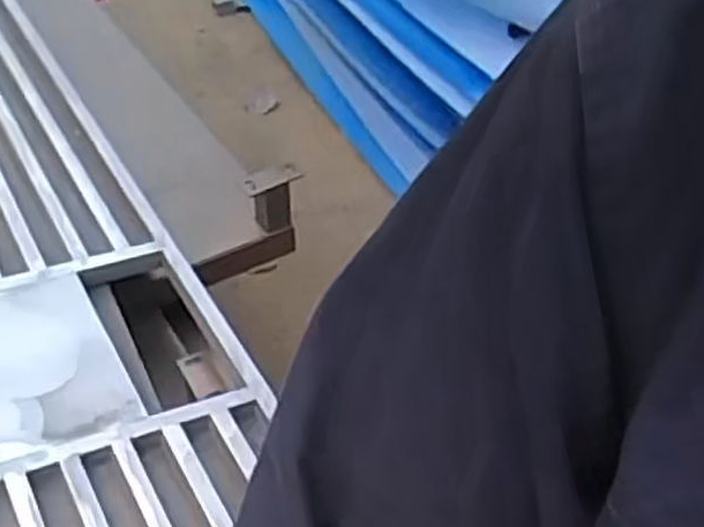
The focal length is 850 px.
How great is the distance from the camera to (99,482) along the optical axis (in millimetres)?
800

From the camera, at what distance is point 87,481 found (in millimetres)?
797

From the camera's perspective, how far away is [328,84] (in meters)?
2.61

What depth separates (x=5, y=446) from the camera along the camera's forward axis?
0.80m

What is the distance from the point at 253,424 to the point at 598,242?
0.69m

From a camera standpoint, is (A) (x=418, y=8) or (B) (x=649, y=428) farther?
(A) (x=418, y=8)

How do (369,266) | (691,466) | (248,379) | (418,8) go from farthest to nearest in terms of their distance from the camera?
(418,8)
(248,379)
(369,266)
(691,466)

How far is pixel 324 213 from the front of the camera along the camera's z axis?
7.417ft

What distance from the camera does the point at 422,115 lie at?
88.31 inches

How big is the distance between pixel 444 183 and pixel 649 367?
0.10 metres

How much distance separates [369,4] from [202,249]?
3.911 ft

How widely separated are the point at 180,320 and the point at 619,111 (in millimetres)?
1078

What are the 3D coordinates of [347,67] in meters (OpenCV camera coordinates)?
(-0.025, -0.534, 2.499)

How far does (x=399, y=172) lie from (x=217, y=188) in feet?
4.03

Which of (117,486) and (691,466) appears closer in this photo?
(691,466)

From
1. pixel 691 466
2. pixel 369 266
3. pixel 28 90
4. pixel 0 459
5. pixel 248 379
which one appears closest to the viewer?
pixel 691 466

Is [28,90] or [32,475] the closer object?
[32,475]

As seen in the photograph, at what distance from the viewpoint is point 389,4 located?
215.5 cm

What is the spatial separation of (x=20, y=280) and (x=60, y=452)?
275 millimetres

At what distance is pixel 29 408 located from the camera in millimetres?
839

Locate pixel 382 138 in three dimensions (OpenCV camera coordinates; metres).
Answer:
(0.072, -0.332, 2.460)

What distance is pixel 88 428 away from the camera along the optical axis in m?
0.84

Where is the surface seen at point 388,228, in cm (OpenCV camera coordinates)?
(1.2, -1.2, 33.3)
